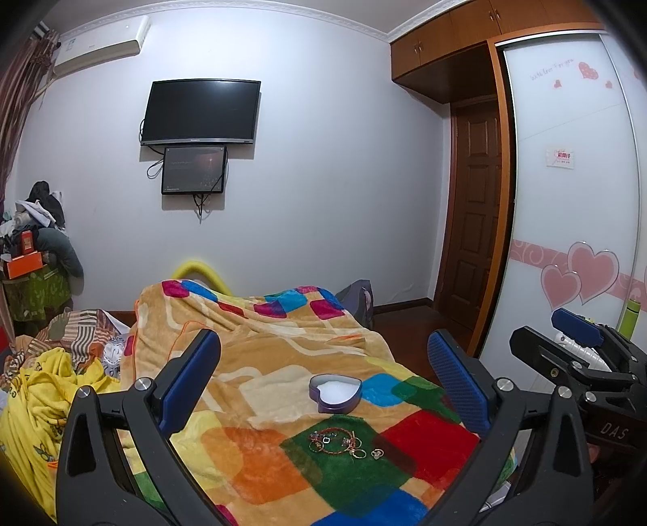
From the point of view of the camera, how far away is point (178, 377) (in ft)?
0.241

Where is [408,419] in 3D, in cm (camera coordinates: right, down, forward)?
(14.6, 27.4, 34.9)

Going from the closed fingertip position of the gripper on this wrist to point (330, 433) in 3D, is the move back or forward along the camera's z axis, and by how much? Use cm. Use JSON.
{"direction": "forward", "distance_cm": 20.0}

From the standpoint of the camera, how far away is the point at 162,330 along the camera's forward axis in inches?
23.86

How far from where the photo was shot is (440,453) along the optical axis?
269mm

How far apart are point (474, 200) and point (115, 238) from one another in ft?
8.870

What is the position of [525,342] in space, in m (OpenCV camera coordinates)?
(0.113, 0.046, 0.100)

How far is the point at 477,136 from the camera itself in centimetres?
162.7

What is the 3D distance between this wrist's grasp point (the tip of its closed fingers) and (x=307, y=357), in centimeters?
45.7

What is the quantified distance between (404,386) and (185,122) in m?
1.620

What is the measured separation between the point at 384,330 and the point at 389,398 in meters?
1.499

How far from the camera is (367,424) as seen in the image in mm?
347

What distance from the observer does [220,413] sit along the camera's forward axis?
31.4 cm

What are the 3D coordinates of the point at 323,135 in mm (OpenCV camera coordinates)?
(-2, -868, 1569)

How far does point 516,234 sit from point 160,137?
79.28 inches

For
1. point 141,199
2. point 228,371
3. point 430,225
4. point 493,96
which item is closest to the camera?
point 228,371

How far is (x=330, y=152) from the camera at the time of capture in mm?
1623

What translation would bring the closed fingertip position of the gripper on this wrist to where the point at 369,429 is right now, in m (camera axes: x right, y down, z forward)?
(0.076, 0.244, 0.206)

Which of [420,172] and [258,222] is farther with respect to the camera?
[420,172]

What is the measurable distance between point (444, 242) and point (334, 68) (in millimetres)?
1777

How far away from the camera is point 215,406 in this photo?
35.2 centimetres

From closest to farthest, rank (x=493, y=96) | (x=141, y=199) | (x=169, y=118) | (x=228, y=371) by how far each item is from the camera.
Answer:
(x=228, y=371)
(x=169, y=118)
(x=141, y=199)
(x=493, y=96)

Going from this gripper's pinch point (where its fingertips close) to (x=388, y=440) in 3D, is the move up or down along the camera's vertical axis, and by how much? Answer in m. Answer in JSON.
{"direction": "down", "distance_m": 0.251}

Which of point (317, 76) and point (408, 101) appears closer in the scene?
point (317, 76)

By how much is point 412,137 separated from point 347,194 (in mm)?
827

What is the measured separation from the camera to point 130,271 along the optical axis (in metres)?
1.270

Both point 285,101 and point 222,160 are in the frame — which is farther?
point 285,101
